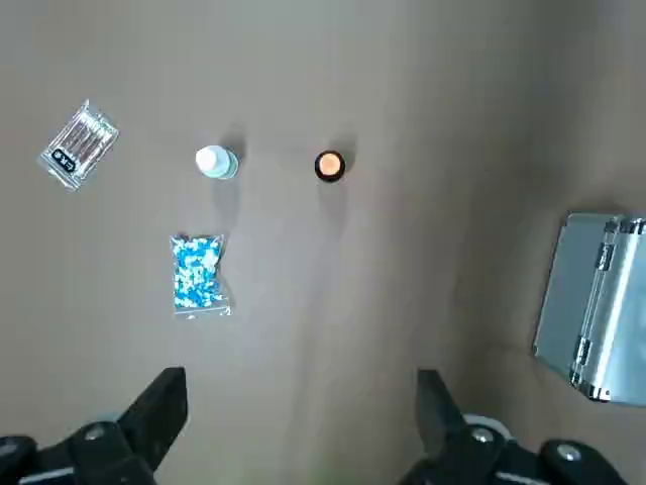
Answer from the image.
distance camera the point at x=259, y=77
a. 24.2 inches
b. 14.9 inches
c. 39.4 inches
a.
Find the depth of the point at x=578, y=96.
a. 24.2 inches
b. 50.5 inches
a.
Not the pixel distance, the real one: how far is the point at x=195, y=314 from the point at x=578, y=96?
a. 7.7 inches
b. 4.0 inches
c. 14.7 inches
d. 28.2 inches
d.
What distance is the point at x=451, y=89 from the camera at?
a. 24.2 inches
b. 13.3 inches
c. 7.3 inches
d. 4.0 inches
a.
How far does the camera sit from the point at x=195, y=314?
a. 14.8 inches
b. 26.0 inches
b.
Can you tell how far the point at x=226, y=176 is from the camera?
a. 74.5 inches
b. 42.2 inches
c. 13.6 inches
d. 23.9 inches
d.
